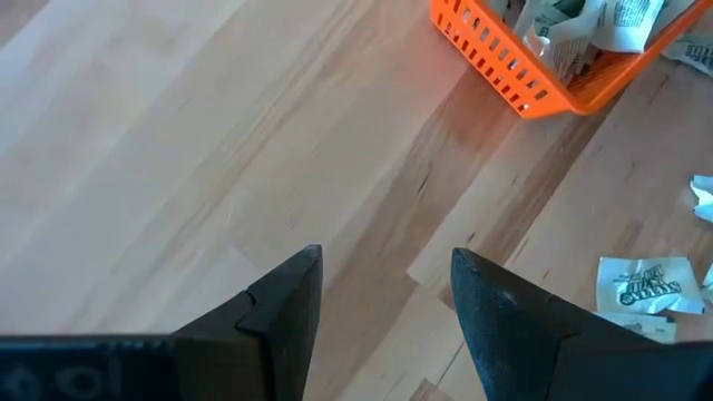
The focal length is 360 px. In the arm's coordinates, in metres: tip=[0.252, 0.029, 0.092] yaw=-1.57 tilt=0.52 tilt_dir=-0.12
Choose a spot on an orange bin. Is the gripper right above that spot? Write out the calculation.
Orange bin: pixel (479, 33)
Going straight down, the gripper lands at: (365, 266)
Gap right in the picture ≈ 0.056 m
Gap up in the picture ≈ 0.118 m
Picture right, in the arm's axes = (cos(yaw), sin(yaw)) = (cos(-1.57), sin(-1.57)) = (0.001, -1.000)
Picture up, in the arm's axes = (-sin(yaw), cos(yaw)) = (1.000, 0.001)
Move = gap right × picture right + gap up × picture up = 0.056 × (0.001, -1.000) + 0.118 × (1.000, 0.001) = (0.118, -0.056) m
New position = tip + move = (0.252, 0.029) + (0.118, -0.056) = (0.370, -0.027) m
Distance to move = √(0.118² + (-0.056)²) = 0.131 m
Lined up (within 0.02 m)? 0.131 ≥ 0.02, so no
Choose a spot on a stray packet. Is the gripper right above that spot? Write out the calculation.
Stray packet: pixel (644, 285)
Going straight down, the gripper lands at: (365, 266)
Gap right in the picture ≈ 0.166 m
Gap up in the picture ≈ -0.012 m
Picture right, in the arm's axes = (cos(yaw), sin(yaw)) = (cos(-1.57), sin(-1.57)) = (0.001, -1.000)
Picture up, in the arm's axes = (-sin(yaw), cos(yaw)) = (1.000, 0.001)
Move = gap right × picture right + gap up × picture up = 0.166 × (0.001, -1.000) + (-0.012) × (1.000, 0.001) = (-0.012, -0.166) m
New position = tip + move = (0.252, 0.029) + (-0.012, -0.166) = (0.240, -0.137) m
Distance to move = √((-0.012)² + (-0.166)²) = 0.166 m
Lined up (within 0.02 m)? 0.166 ≥ 0.02, so no
